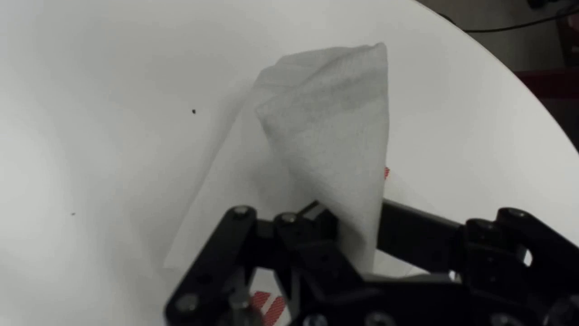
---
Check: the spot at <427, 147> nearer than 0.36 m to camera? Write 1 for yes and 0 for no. 1
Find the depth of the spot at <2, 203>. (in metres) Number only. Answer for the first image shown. 0.191
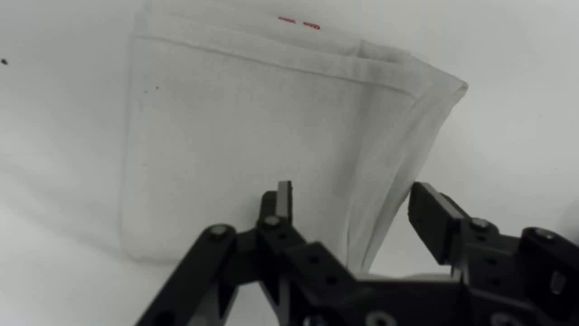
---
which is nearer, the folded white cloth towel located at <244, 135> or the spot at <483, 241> spot at <483, 241>
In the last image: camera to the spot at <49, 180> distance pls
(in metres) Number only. 0.176
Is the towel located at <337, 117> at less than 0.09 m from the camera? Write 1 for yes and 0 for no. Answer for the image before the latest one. 0
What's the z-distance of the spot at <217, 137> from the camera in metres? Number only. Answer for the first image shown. 0.222
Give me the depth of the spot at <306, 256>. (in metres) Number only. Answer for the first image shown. 0.096
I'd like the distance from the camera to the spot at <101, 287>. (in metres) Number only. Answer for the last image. 0.199
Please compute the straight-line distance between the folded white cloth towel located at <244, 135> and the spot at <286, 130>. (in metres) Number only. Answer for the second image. 0.025
